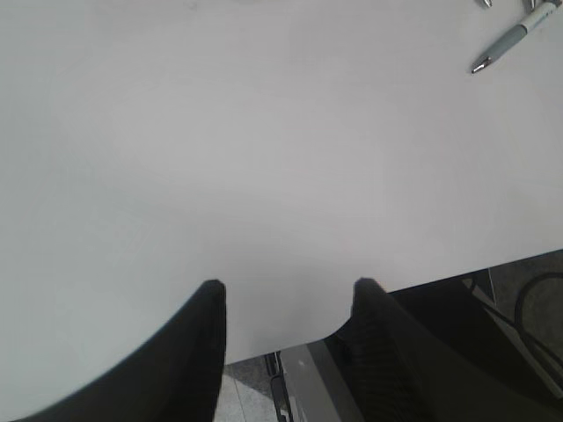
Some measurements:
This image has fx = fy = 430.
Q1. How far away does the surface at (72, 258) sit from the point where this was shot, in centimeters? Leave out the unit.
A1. 34.3

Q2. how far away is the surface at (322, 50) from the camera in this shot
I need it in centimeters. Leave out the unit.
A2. 35.5

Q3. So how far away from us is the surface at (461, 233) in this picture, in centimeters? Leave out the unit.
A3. 37.2

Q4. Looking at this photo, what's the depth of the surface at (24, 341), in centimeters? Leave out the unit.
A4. 34.4

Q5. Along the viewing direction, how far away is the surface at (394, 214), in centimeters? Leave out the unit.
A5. 36.6

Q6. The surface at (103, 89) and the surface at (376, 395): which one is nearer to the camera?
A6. surface at (376, 395)

